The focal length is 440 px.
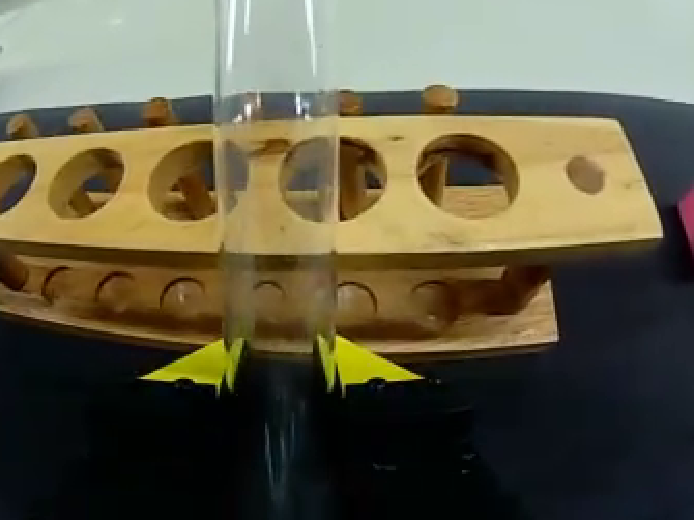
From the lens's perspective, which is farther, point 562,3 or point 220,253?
point 562,3

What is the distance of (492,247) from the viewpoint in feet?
0.267

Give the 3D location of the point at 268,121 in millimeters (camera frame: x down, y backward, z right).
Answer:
(-28, -83, -16)

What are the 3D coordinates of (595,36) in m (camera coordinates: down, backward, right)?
(-0.860, -1.437, 1.074)

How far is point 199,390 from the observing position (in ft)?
0.262

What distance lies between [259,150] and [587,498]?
0.161m

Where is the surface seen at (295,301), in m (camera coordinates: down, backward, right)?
(0.008, -0.088, -0.010)

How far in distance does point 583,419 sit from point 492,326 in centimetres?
5.4

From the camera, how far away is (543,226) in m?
0.082

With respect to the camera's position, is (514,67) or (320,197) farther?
(514,67)

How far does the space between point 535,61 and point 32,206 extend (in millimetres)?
1652

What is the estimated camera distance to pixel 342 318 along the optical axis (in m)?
0.150

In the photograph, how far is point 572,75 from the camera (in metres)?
1.339

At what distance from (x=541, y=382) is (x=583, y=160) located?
9.2 centimetres

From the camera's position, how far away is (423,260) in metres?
0.085

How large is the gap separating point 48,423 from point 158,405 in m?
0.115

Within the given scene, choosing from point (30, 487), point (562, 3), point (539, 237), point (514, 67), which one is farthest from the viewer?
point (562, 3)

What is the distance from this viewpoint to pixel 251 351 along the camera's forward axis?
9.2cm

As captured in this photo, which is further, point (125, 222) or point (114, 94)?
point (114, 94)

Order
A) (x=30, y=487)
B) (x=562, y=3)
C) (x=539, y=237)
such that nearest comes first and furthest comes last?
(x=539, y=237), (x=30, y=487), (x=562, y=3)

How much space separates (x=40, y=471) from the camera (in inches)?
5.18

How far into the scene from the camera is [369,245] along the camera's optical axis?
0.083 meters
